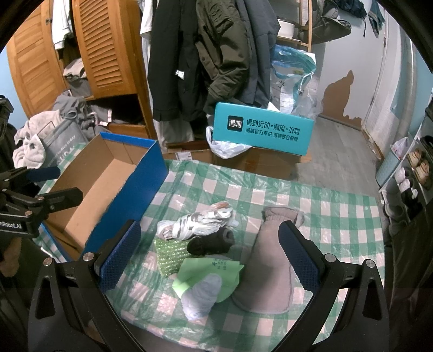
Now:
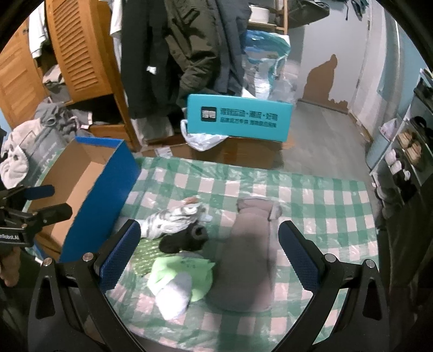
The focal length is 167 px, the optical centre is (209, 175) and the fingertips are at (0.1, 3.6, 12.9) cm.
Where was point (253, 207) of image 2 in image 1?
[279, 215]
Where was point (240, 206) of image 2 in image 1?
[267, 213]
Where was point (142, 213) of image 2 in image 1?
[170, 214]
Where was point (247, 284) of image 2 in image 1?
[270, 287]
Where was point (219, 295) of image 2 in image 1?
[242, 297]
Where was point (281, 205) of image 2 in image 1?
[304, 215]
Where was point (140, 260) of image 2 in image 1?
[166, 260]
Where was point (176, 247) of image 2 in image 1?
[205, 249]
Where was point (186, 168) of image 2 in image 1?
[215, 174]
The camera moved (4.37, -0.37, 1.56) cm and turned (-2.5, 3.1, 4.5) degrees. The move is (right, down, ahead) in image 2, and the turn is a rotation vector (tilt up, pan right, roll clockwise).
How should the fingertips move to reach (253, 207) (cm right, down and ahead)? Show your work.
Match in image 1: (279, 215)
Lens distortion: too large to triangulate
Estimated depth ≈ 27.7 cm
Right of the camera ≈ 7.5 cm
Down from the camera ≈ 5.5 cm
Offset = (right, down, depth) - fingertips = (7.5, 5.5, 27.7) - (0.1, 3.6, 12.9) = (7.4, 1.9, 14.8) cm
Would the fingertips close on that exact spot? no
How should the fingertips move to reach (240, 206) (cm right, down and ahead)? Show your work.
Match in image 1: (267, 213)
Lens distortion: too large to triangulate
Estimated depth ≈ 29.4 cm
Right of the camera ≈ 5.7 cm
Down from the camera ≈ 5.6 cm
Offset = (right, down, depth) - fingertips = (5.7, 5.6, 29.4) - (0.1, 3.6, 12.9) = (5.6, 2.0, 16.5) cm
Would the fingertips close on that exact spot? no
